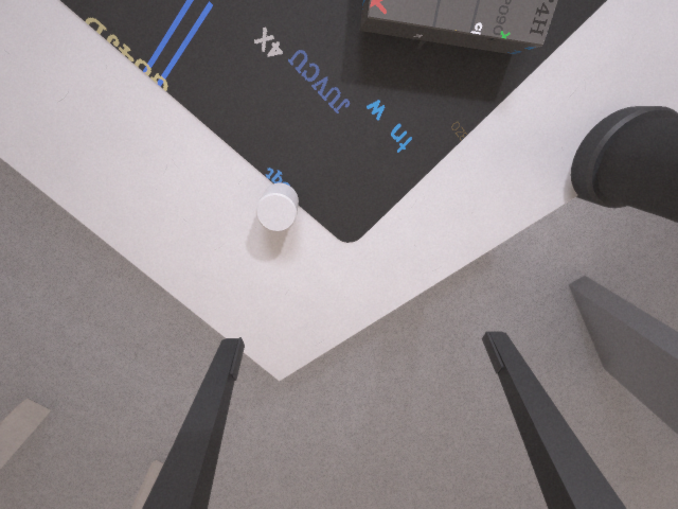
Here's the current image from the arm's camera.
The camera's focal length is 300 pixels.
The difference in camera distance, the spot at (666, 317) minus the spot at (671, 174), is 1118 mm.
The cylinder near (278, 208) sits 242 mm from the camera.
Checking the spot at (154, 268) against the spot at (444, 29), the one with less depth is the spot at (444, 29).
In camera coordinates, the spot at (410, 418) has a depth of 1493 mm.
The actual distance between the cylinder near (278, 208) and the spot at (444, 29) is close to 171 mm.
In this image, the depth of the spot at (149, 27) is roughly 215 mm.
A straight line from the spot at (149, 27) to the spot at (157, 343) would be 1217 mm long.
